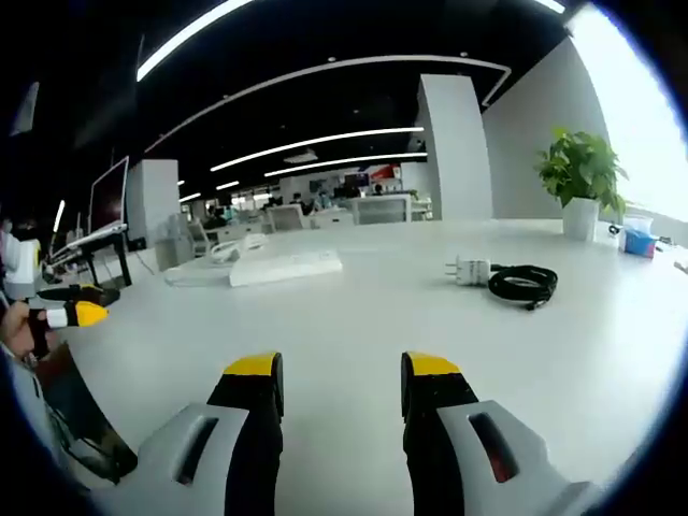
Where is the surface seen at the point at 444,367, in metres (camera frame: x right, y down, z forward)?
(0.044, 0.048, 0.083)

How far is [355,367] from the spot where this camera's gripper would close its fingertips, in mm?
52

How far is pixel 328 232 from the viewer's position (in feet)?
3.38

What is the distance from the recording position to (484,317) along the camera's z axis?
20.2 cm

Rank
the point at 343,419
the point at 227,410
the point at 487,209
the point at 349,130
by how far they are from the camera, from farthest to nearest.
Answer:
the point at 349,130 → the point at 487,209 → the point at 343,419 → the point at 227,410

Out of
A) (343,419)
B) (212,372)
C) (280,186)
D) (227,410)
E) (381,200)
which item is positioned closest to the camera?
(227,410)

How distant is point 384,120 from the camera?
13.200 ft

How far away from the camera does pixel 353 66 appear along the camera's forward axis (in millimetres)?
2137

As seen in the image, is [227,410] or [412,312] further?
[412,312]

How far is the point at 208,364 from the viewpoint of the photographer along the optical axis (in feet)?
0.56

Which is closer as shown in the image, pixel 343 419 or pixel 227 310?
pixel 343 419

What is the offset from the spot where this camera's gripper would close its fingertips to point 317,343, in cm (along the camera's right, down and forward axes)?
(-3.5, 2.7, 7.8)

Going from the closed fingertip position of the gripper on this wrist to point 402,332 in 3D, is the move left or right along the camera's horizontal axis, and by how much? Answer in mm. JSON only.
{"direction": "right", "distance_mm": 47}

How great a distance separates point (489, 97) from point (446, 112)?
137.6cm

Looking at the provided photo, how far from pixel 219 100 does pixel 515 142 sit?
4.43 metres

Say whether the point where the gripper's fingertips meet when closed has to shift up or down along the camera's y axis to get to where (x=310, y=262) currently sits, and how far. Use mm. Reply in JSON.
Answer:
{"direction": "up", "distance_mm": 45}

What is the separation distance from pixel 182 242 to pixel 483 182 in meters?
4.74

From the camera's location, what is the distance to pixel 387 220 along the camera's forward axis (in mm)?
1752

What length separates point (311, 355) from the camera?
0.615 ft

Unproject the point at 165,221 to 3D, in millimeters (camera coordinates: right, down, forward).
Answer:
(-3623, -715, 3589)

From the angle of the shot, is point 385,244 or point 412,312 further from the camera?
point 385,244

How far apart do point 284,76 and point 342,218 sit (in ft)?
6.92

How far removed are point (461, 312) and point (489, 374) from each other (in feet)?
0.34

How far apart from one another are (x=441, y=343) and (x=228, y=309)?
27.9 centimetres

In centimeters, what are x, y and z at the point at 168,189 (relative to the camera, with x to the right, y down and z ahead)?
(-372.9, -144.1, 368.1)

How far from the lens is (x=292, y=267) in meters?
0.40

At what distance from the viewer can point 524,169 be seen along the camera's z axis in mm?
2258
